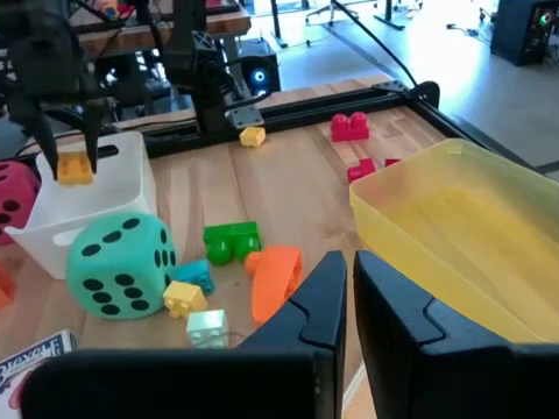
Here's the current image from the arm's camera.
Which way, right or left, would the teal die located at (120, 255) travel in the picture if someone kicked it straight away from the green block located at (232, 240)? Answer: left
From this camera angle, which side of the teal die located at (120, 255) should you search to find the green block located at (232, 240): left or right? Answer: right
